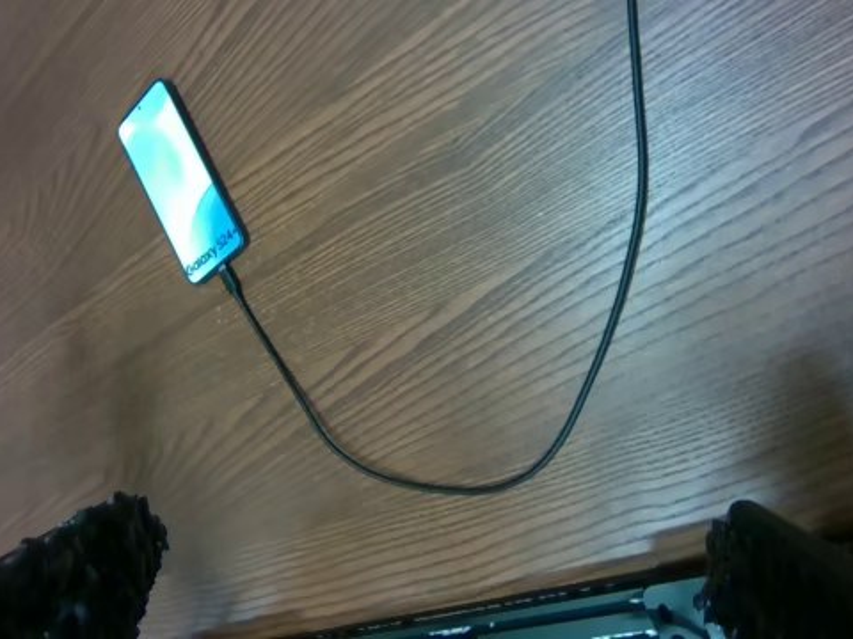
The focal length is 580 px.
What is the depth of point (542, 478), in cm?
37.5
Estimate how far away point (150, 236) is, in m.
0.508
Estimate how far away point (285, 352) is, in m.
0.458
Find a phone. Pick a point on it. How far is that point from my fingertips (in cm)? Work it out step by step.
Where the fingertips would meet: at (441, 528), depth ≈ 9.5 cm
Phone: at (166, 149), depth ≈ 47.1 cm
Forward = object depth - fingertip depth = 47.1 - 9.5 = 37.6 cm
Right of the fingertips ≈ -22.7 cm
Down from the fingertips ≈ -17.2 cm
Distance = sqrt(forward^2 + right^2 + down^2) = sqrt(37.6^2 + (-22.7)^2 + (-17.2)^2) = 47.2 cm
